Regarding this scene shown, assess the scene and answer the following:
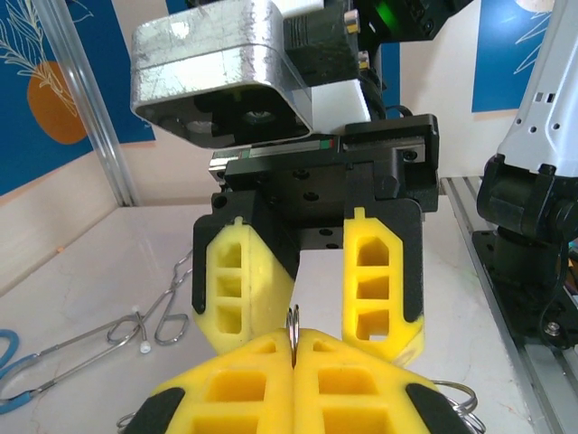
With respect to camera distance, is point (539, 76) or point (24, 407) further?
point (24, 407)

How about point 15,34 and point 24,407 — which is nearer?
point 24,407

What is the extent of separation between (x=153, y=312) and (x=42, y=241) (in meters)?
0.36

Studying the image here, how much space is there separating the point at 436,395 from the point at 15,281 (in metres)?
0.75

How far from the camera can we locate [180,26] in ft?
0.28

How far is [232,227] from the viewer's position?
13.6cm

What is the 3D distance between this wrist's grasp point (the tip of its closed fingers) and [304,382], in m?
0.03

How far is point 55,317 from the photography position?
0.49 metres

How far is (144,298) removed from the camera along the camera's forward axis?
49.9 centimetres

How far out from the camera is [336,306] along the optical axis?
43.1 cm

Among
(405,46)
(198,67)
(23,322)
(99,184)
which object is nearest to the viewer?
(198,67)

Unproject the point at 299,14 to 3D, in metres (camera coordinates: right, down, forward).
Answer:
(0.002, -0.047, 0.082)

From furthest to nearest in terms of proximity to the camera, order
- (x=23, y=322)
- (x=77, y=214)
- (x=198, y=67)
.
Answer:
(x=77, y=214) → (x=23, y=322) → (x=198, y=67)

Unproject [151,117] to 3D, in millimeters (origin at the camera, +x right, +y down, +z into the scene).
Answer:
(-37, -26, 93)

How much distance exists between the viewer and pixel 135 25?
69.1cm

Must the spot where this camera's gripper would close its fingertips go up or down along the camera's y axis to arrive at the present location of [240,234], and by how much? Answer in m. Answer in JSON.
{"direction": "up", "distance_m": 0.028}

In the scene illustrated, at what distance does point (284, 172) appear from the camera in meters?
0.14

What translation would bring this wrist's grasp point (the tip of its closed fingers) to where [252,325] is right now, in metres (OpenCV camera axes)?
(-0.015, 0.004, 0.033)

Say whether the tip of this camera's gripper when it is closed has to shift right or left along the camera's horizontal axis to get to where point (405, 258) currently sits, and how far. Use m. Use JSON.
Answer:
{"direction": "right", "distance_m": 0.035}

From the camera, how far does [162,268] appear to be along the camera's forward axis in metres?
0.56

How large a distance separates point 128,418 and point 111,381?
58 millimetres

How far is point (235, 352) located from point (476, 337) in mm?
362

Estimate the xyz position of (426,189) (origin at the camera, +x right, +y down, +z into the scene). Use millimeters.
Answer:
(56, -11, 145)

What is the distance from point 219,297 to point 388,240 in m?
0.06

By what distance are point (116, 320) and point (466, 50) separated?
67.9cm

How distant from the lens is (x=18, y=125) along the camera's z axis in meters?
0.64

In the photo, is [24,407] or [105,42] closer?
[24,407]
